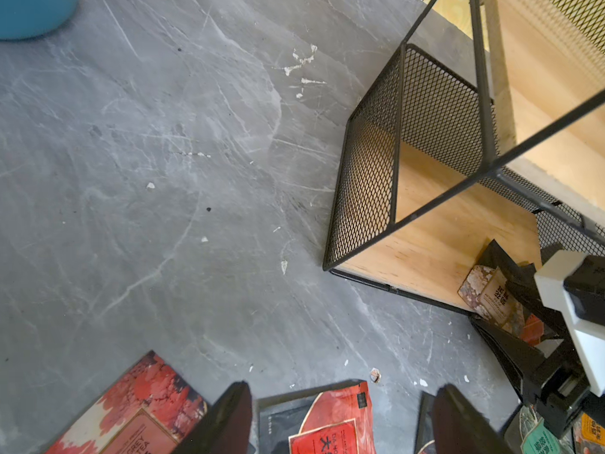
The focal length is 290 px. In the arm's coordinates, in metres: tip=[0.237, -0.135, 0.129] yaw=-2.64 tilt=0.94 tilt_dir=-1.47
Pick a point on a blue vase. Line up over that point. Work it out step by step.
Blue vase: pixel (28, 8)
Going straight down, the gripper lands at: (255, 376)
Error right in the image ≈ -0.161 m
Error up in the image ≈ 0.197 m
Image right, in the arm's axes = (cos(yaw), sin(yaw)) = (cos(-2.64), sin(-2.64)) = (-0.877, -0.481)
Image up, in the arm's axes = (-sin(yaw), cos(yaw)) = (0.481, -0.877)
Move = error right × image right + error up × image up = -0.161 × (-0.877, -0.481) + 0.197 × (0.481, -0.877) = (0.236, -0.095) m
Goal = tip + move = (0.237, -0.135) + (0.236, -0.095) = (0.473, -0.230) m
Distance to move = √(0.236² + (-0.095)²) = 0.254 m
Lined up to begin with (within 0.02 m)? 0.254 ≥ 0.02, so no
